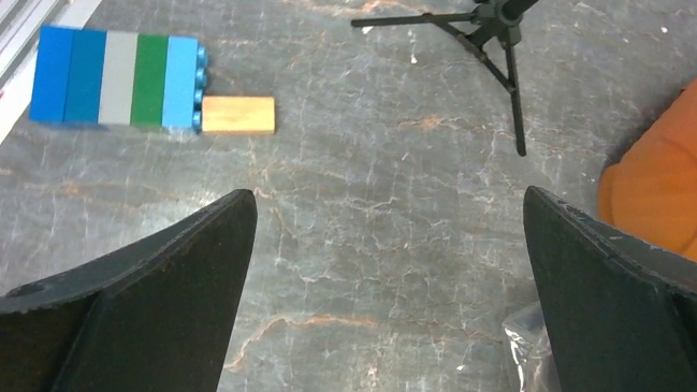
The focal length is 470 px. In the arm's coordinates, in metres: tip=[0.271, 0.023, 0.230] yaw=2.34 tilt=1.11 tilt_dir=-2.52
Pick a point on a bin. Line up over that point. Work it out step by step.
Bin: at (685, 191)
Spot straight below the gripper: (311, 224)
Error right in the picture ≈ 0.250 m
Error up in the picture ≈ 0.020 m
Picture right, in the arm's axes = (cos(yaw), sin(yaw)) = (cos(2.34), sin(2.34)) = (-0.696, 0.718)
Picture up, in the arm's axes = (-sin(yaw), cos(yaw)) = (-0.718, -0.696)
Move = error right * picture right + error up * picture up = 0.250 * (-0.696, 0.718) + 0.020 * (-0.718, -0.696) = (-0.188, 0.166) m
New position = tip + move = (0.271, 0.023) + (-0.188, 0.166) = (0.083, 0.189) m
Length of the move = sqrt((-0.188)^2 + 0.166^2) = 0.251 m
Lined up already (within 0.02 m)? 0.251 >= 0.02, so no
